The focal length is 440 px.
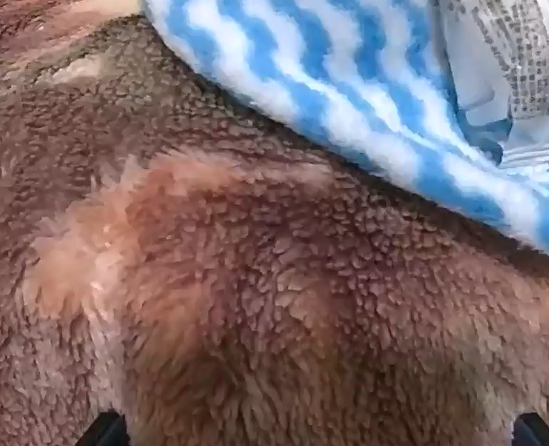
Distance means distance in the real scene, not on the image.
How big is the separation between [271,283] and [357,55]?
5.6cm

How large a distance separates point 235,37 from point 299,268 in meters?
0.06

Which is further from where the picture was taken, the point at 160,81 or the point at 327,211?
the point at 160,81

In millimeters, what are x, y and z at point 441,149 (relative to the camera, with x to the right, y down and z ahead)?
(34, -16, 87)

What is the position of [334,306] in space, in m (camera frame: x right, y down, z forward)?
(0.011, 0.016, 0.082)

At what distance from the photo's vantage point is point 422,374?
0.254ft

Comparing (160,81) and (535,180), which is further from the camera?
(160,81)

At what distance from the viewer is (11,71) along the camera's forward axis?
130 mm

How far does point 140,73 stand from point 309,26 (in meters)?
0.05

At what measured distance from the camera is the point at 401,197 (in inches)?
3.86

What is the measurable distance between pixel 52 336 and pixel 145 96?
0.07 meters

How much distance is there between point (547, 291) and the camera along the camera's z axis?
87 millimetres

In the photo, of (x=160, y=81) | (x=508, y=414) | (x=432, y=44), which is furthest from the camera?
(x=160, y=81)

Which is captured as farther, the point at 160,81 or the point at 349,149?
the point at 160,81

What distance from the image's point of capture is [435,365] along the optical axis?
0.08m

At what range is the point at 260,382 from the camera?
7.6cm

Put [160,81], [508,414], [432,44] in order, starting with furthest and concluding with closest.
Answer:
1. [160,81]
2. [432,44]
3. [508,414]

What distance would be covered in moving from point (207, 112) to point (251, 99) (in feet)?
0.05

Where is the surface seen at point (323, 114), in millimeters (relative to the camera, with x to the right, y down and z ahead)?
(10, -23, 92)

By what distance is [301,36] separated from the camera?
0.319ft

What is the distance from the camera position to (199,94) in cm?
11.2

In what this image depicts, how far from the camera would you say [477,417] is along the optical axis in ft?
0.24
